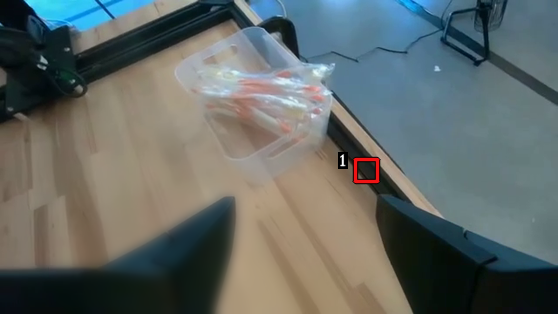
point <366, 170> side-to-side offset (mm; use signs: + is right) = 88
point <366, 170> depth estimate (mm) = 341
